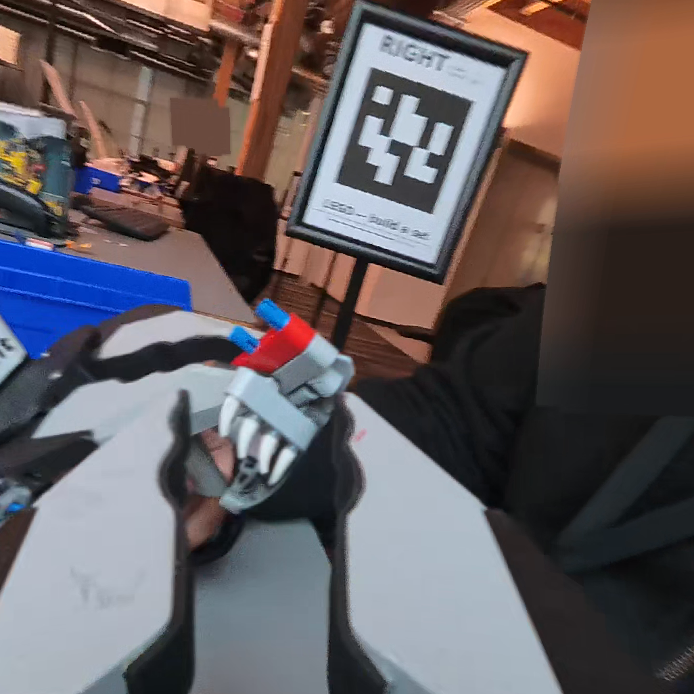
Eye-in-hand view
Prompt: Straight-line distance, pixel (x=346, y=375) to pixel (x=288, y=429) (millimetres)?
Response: 23

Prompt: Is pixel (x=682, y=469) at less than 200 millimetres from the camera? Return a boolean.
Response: false

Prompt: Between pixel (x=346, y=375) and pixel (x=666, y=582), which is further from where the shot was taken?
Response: pixel (x=666, y=582)

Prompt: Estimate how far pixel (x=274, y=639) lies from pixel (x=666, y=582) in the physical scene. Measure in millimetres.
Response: 193

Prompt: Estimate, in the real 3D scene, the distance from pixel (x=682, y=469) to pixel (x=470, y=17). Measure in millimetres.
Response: 5895

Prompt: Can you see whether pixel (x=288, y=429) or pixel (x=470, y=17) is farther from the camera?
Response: pixel (x=470, y=17)

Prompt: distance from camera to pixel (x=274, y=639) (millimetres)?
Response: 252

